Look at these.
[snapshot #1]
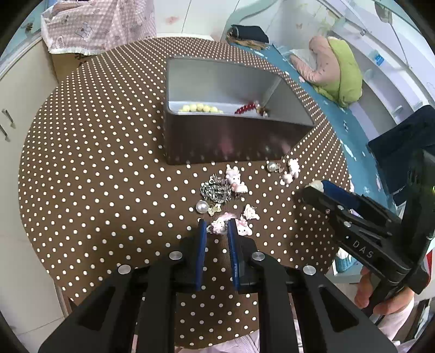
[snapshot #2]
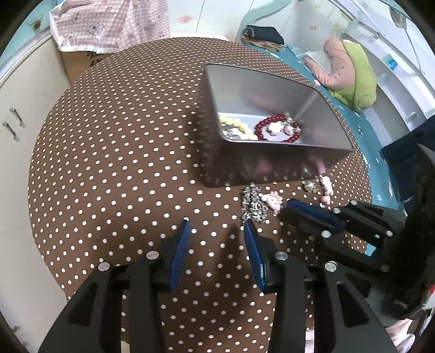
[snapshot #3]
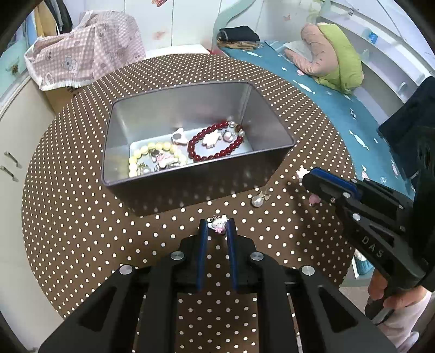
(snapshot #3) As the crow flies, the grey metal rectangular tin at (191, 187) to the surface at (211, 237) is 5.5 cm.
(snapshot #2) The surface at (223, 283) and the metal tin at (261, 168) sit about 10.0 cm from each other.
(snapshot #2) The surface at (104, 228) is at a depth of 11.5 cm.
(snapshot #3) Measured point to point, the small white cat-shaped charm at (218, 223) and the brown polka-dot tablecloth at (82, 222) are 14.9 cm apart.
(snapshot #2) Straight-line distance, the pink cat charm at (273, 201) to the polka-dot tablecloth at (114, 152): 16.6 cm.
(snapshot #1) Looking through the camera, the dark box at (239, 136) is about 14.1 cm away.
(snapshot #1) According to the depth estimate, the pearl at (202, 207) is 14.7 cm from the camera.
